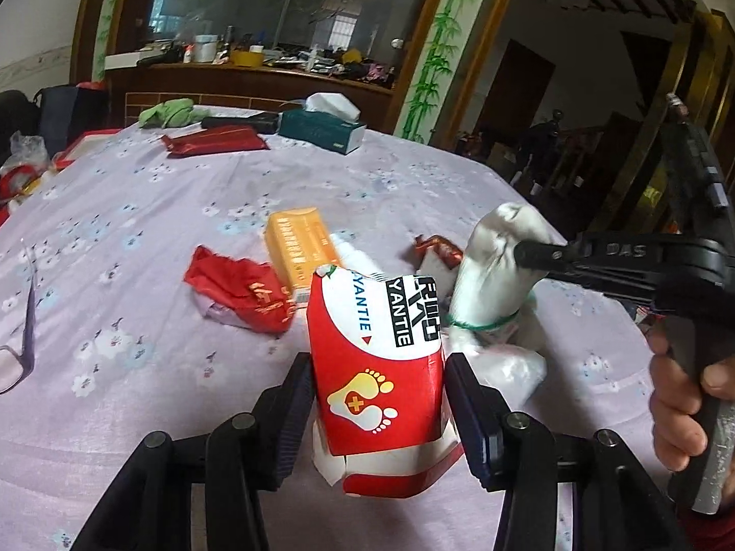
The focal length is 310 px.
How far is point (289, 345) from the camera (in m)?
0.202
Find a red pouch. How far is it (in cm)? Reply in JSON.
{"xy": [228, 138], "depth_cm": 41.7}
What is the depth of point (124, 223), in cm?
23.3
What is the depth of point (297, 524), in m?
0.116
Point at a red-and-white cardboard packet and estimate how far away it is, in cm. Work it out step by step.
Pixel: (384, 435)
Edges: (316, 384), (441, 378)
Size in the image = √((441 − 316)² + (384 − 378)²) = 125 px
Real size ≈ 4.4 cm
Depth = focal length × real size / size in the image = 310 × 4.4 / 125 = 10.9 cm
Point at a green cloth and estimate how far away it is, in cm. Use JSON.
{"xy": [177, 113], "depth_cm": 43.5}
